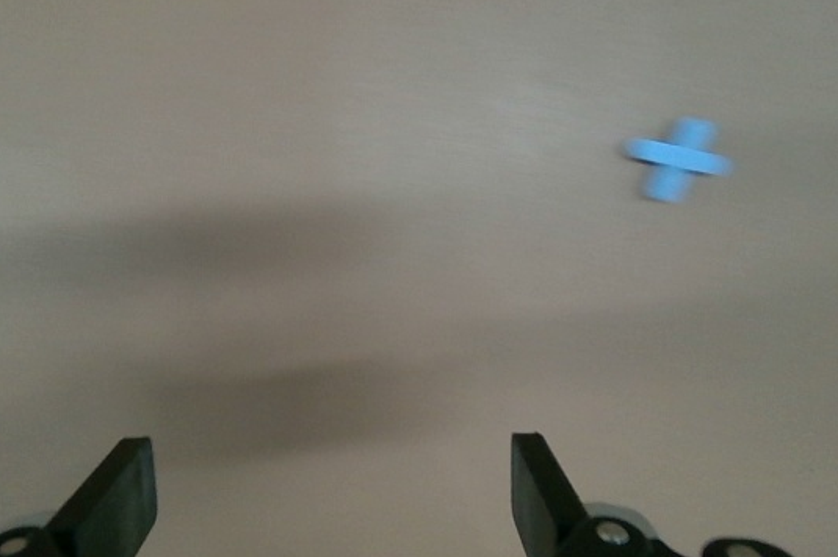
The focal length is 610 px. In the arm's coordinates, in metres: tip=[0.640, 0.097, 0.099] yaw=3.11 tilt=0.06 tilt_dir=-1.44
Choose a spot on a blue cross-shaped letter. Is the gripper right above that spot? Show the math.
Blue cross-shaped letter: at (686, 157)
Spot straight below the gripper: (350, 347)
Gap right in the image ≈ 0.143 m
Gap up in the image ≈ 0.082 m
Image right, in the arm's axes = (cos(yaw), sin(yaw)) = (cos(3.11), sin(3.11)) = (-1.000, 0.032)
Image up, in the arm's axes = (-sin(yaw), cos(yaw)) = (-0.032, -1.000)
Move = gap right × image right + gap up × image up = 0.143 × (-1.000, 0.032) + 0.082 × (-0.032, -1.000) = (-0.146, -0.077) m
New position = tip + move = (0.640, 0.097) + (-0.146, -0.077) = (0.494, 0.020) m
Distance to move = √((-0.146)² + (-0.077)²) = 0.165 m
Lined up (within 0.02 m)? 0.165 ≥ 0.02, so no
